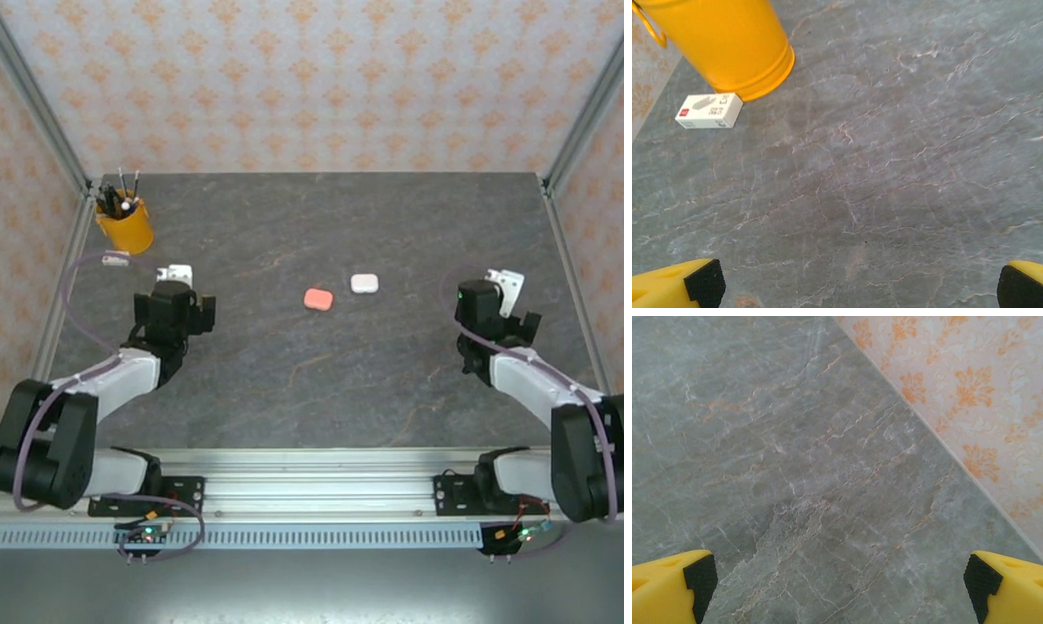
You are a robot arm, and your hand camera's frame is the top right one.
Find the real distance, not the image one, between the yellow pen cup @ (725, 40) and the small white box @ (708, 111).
2.7 in

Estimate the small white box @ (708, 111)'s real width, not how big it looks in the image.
1.3 in

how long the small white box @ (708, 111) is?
2.3 in

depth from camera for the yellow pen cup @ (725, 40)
8.7 in

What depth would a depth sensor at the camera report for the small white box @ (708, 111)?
10.2 in

